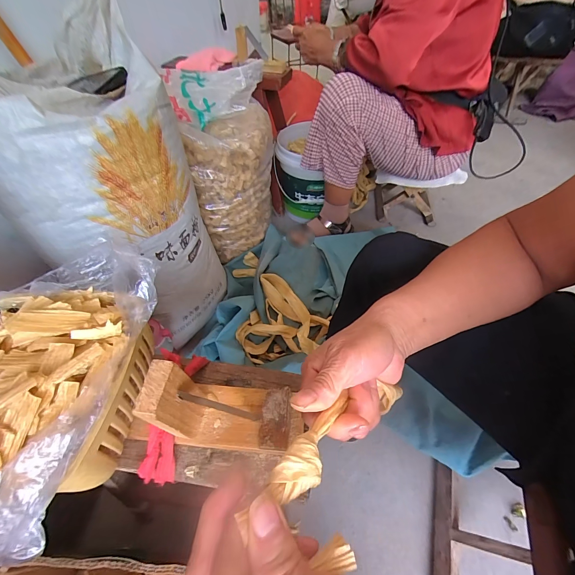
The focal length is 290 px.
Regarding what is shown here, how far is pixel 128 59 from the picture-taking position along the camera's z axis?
436mm

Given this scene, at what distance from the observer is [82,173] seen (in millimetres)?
404

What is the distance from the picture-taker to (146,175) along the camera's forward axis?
462mm

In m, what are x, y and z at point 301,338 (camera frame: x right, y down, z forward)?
(0.030, 0.107, 0.616)

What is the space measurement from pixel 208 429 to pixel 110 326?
0.139 meters

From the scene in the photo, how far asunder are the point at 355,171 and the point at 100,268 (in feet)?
2.239

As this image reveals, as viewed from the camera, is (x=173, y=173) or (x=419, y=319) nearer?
(x=419, y=319)

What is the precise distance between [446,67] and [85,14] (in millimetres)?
737

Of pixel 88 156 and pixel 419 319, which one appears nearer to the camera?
pixel 419 319

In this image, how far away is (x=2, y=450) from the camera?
225 millimetres

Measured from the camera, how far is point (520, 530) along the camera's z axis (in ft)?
1.733

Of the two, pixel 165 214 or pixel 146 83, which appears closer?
pixel 146 83

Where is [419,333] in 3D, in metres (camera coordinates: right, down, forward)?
(0.122, 0.043, 0.272)

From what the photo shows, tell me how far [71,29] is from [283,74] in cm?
55.5

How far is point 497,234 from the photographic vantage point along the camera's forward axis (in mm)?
306

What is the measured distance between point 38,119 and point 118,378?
335 millimetres

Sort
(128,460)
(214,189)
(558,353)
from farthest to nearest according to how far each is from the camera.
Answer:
(214,189) > (558,353) > (128,460)

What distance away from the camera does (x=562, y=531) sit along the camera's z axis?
1.039 ft

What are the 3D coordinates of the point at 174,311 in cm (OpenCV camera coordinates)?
(-24.6, 5.3, 63.9)

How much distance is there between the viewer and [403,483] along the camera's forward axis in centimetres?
58.3

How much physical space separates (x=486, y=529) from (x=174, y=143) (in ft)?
2.927

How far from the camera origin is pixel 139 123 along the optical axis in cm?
42.1

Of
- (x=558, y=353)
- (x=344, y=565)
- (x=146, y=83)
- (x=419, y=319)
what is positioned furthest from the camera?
(x=146, y=83)
